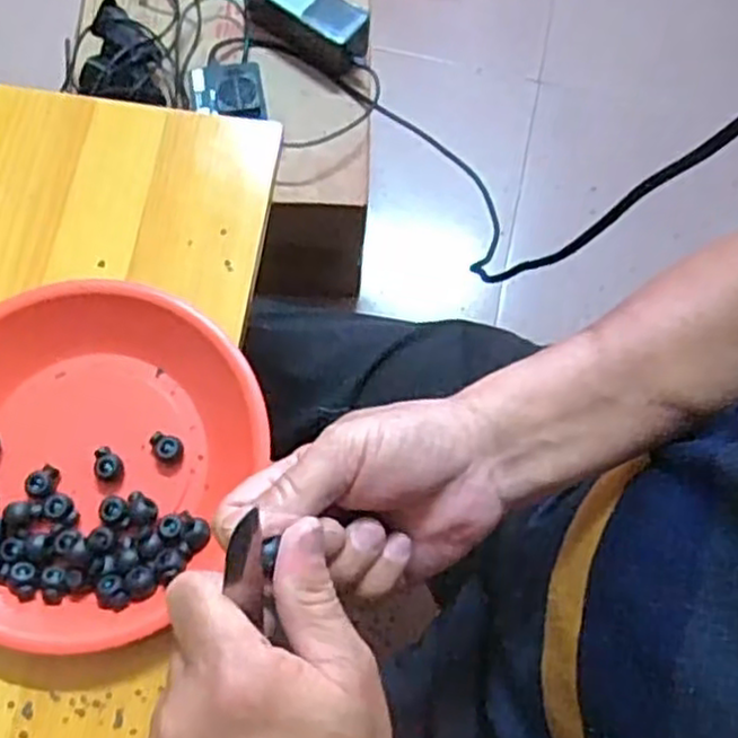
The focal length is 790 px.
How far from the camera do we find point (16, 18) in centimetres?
116.6

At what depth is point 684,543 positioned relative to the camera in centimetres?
32.9

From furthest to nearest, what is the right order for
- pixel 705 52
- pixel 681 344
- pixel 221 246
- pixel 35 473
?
pixel 705 52 > pixel 221 246 > pixel 35 473 > pixel 681 344

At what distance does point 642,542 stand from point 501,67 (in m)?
0.932

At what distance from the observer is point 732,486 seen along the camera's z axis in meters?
0.316

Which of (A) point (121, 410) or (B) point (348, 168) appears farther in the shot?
(B) point (348, 168)

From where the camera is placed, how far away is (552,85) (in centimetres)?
114.2

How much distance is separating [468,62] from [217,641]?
1021mm

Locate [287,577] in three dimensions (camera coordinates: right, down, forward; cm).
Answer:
(-3.1, 7.8, 29.3)

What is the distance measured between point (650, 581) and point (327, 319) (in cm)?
34.8

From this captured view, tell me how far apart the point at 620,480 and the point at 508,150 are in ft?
2.548

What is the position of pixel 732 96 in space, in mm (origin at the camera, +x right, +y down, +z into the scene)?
(556, -416, 1228)

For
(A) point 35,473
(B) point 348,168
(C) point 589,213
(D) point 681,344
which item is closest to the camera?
(D) point 681,344

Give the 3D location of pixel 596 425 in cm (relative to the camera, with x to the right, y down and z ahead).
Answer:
(10.4, 2.6, 36.4)

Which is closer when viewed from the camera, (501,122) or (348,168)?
(348,168)

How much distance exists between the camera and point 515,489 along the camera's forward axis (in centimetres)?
34.9

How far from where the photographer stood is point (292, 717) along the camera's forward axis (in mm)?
269

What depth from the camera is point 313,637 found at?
0.959 ft

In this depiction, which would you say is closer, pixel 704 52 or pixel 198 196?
pixel 198 196

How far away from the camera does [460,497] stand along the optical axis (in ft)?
1.100

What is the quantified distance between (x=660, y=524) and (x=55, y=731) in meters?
0.316

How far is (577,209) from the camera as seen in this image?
108.6 cm

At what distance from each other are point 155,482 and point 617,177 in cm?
86.5
